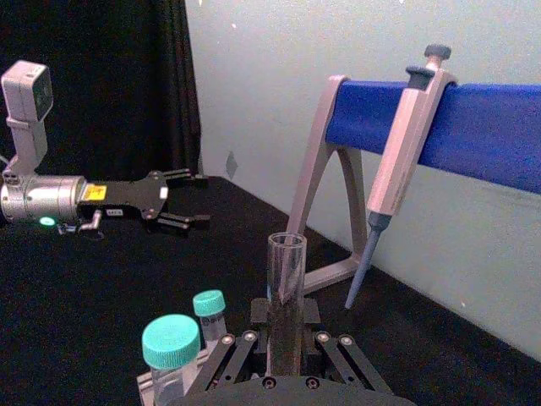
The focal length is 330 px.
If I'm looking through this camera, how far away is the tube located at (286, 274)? 5.3 inches
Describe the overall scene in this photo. A black gripper in the foreground holds a clear, open glass tube above a dark surface, with two teal-capped containers beside it. Another robot arm with an open gripper reaches in from the left, and a pipette hangs on a blue and grey stand at the right. A pale wall and a dark curtain are in the background.
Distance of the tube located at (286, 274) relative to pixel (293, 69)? 20.6 inches
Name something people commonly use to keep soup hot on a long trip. A vacuum flask
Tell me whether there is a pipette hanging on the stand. Yes, a pipette is hanging on the stand.
